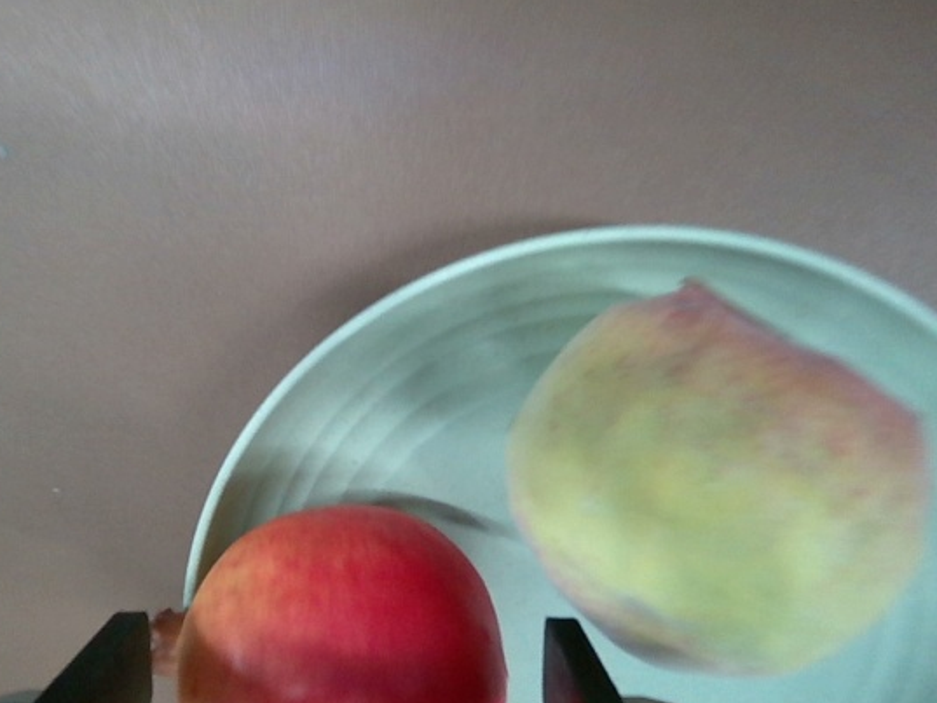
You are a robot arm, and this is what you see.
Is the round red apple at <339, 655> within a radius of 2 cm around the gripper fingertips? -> No
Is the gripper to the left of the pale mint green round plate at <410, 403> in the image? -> Yes
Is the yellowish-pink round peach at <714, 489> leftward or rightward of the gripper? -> right
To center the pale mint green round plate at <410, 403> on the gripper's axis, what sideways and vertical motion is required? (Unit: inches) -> right by 0.6, then up by 2.1
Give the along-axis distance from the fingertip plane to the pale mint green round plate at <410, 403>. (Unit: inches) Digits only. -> 0.9
